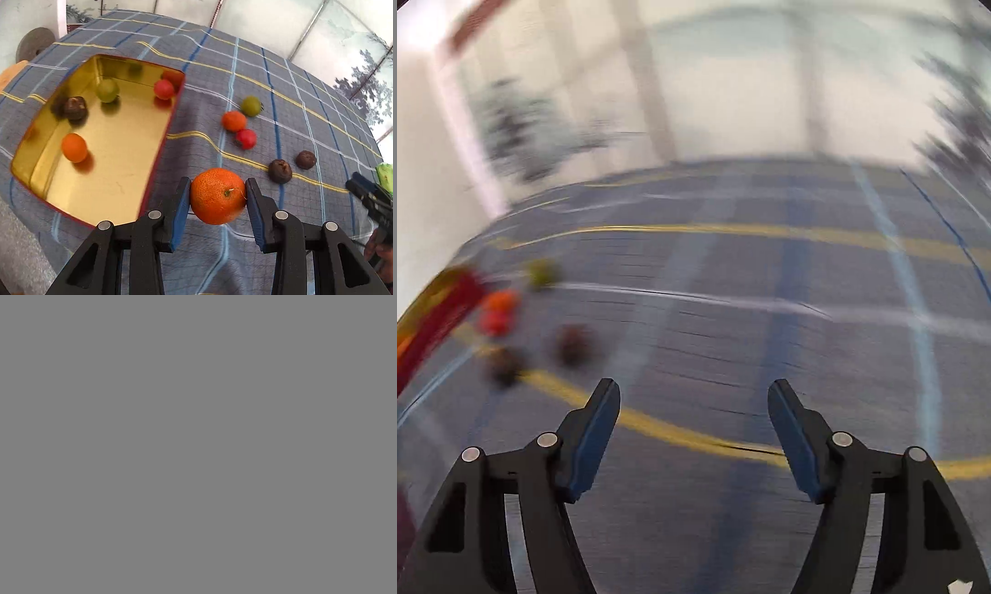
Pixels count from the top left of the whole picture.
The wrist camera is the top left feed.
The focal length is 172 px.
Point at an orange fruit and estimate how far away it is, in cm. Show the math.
Pixel: (234, 121)
Endpoints: (222, 125), (245, 117)
Size in the image = sqrt((245 - 222)**2 + (125 - 117)**2) = 24 px
Physical size ~ 3.9 cm
Distance from the camera = focal length * physical size / size in the image = 172 * 3.9 / 24 = 27.9 cm
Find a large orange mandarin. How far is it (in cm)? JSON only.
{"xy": [217, 197], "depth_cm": 10.0}
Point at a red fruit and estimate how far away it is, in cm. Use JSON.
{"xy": [164, 89], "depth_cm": 25.0}
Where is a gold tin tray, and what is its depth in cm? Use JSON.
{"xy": [119, 177], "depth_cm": 17.7}
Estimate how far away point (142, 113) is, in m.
0.242
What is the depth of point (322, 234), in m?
0.061
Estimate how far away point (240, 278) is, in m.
0.134
